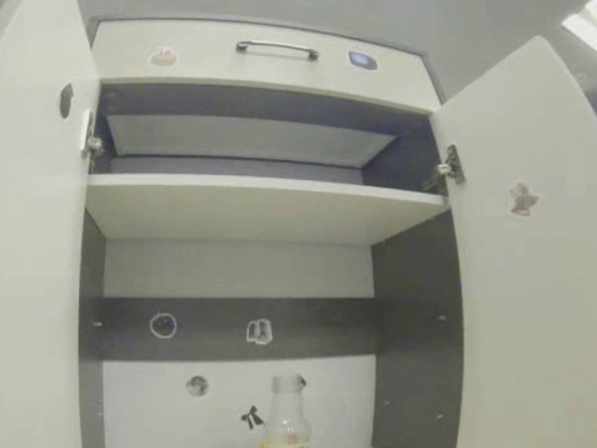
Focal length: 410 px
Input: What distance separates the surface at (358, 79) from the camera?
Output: Approx. 57.4 centimetres.
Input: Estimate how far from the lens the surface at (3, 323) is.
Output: Approx. 18.0 centimetres.
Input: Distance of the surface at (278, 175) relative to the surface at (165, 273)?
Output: Approx. 31.4 centimetres.
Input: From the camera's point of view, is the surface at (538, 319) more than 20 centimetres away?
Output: Yes.
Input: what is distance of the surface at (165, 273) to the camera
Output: Approx. 65.5 centimetres.
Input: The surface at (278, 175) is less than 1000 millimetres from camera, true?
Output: Yes.
